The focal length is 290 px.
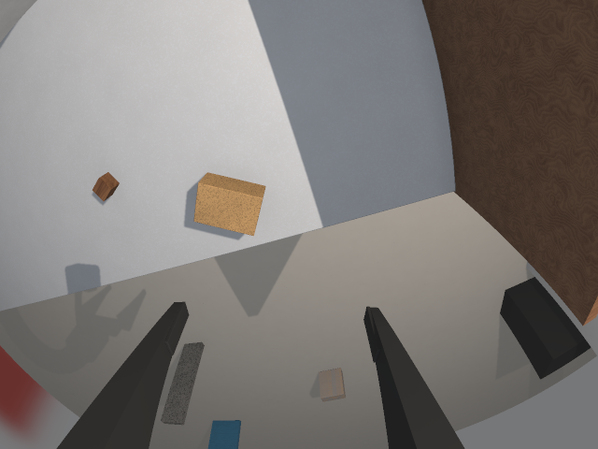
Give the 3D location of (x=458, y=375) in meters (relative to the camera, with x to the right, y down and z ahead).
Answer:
(1.432, 1.356, 2.050)

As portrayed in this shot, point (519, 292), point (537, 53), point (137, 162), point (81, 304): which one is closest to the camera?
point (537, 53)

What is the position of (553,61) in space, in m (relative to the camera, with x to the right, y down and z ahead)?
(0.188, -0.121, 0.127)

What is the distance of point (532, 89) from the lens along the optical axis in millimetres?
165

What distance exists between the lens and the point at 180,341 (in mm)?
1725

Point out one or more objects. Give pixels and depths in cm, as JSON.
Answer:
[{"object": "block", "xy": [106, 186], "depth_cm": 35.2}, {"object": "box", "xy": [228, 203], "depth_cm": 35.1}]

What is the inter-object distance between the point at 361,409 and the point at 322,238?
76.33 inches

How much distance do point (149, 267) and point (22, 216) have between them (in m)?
0.331

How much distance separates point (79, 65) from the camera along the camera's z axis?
28.5 centimetres

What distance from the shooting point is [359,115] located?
1.118 ft

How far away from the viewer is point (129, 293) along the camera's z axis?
1518mm

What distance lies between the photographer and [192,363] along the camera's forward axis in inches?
61.35

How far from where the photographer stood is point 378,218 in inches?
50.59

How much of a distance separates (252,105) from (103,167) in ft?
0.833

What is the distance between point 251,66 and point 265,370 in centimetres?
200.2

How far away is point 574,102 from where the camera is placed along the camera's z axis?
12.4 cm

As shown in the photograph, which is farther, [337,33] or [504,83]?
[337,33]

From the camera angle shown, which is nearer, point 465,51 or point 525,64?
point 525,64
